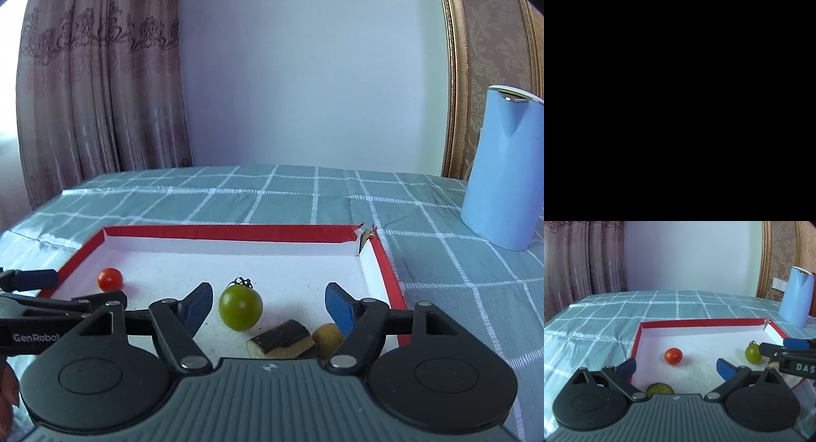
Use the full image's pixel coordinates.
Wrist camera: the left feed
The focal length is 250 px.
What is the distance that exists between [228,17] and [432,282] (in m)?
1.265

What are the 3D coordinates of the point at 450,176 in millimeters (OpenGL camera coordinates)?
(630, 173, -705)

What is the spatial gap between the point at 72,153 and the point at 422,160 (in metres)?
1.342

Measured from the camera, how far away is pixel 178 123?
3.982ft

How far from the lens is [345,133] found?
3.096 ft

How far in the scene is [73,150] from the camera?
72.1 centimetres

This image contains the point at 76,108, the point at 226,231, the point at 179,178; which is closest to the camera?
the point at 226,231

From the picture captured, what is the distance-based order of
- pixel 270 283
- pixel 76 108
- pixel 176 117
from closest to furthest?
pixel 270 283 → pixel 76 108 → pixel 176 117

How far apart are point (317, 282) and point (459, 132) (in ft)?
2.612

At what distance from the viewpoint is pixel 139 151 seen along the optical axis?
3.209ft

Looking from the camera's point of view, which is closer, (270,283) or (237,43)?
(270,283)

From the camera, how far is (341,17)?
0.711 metres

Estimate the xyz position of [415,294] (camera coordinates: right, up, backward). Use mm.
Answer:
(138, -64, -206)

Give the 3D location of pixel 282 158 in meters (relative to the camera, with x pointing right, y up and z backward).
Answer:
(0.060, 0.307, -1.115)

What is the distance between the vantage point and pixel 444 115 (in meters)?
0.712

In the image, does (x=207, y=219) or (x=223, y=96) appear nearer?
(x=207, y=219)

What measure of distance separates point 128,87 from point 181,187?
755mm

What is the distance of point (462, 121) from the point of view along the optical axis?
0.604 m

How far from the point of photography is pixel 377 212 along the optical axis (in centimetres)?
35.2

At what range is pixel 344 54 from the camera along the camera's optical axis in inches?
31.03

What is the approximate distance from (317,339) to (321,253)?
0.122m

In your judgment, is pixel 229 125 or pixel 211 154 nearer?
pixel 229 125

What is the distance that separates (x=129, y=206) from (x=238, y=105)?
85.1 cm
